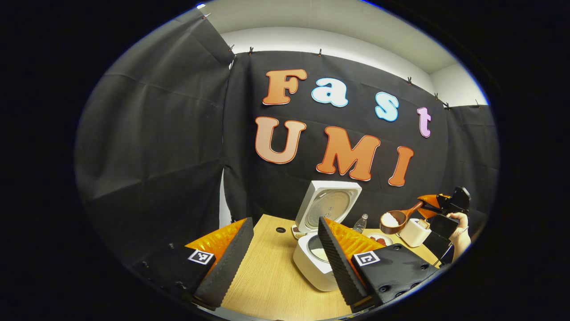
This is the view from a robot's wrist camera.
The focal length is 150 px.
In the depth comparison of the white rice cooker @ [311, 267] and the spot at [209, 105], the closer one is the white rice cooker @ [311, 267].
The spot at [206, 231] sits 0.79 metres from the camera.
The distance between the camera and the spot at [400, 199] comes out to 0.73 metres.
